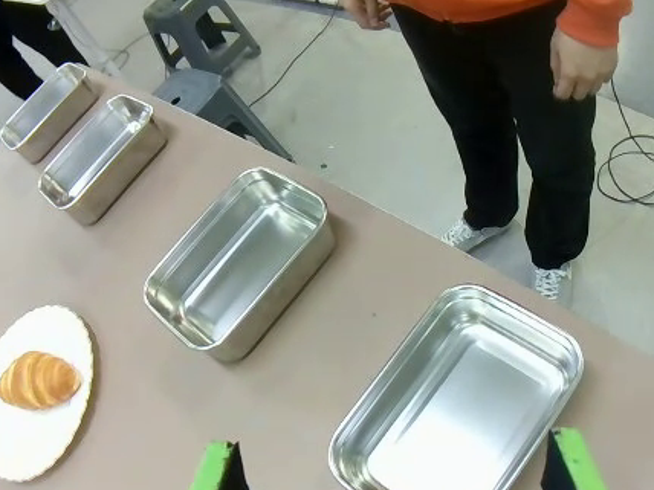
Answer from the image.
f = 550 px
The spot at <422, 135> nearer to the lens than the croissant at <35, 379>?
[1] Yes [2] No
2

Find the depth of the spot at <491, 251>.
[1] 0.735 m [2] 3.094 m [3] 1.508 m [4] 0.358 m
3

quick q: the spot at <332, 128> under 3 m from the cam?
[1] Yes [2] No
1

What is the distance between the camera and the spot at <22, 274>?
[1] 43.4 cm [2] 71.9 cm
2

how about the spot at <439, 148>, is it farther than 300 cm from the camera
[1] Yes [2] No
2

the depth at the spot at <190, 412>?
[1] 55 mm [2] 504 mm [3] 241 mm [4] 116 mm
2

